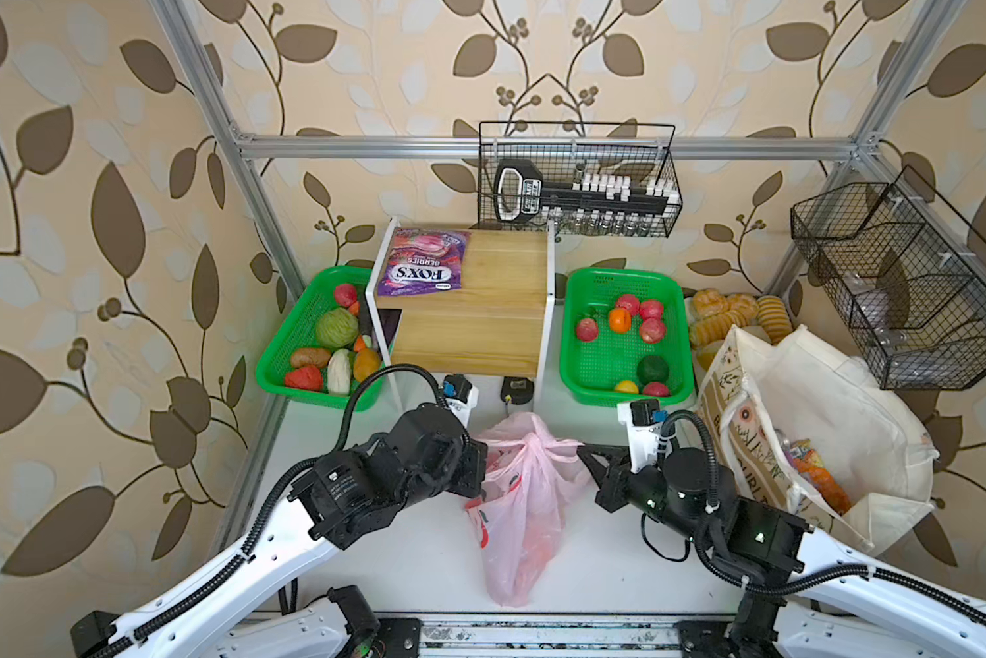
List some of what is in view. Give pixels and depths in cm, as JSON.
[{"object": "green avocado", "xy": [649, 369], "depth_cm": 102.8}, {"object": "green cabbage", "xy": [336, 327], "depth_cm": 105.8}, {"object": "red apple", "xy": [587, 330], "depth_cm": 111.0}, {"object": "red strawberry", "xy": [301, 377], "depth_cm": 99.9}]
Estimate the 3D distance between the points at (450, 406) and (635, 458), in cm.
24.5
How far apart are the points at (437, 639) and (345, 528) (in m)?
0.428
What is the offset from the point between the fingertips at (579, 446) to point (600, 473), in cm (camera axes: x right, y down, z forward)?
2.4, 3.2, -3.0
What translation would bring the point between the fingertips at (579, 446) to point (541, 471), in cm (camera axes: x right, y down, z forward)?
-5.9, 3.0, -2.5
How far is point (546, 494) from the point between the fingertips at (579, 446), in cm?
8.4
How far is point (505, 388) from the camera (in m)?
1.031
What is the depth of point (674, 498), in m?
0.530
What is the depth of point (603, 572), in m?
0.832
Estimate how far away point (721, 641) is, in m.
0.750
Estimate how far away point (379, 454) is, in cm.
51.1
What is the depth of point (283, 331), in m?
1.051
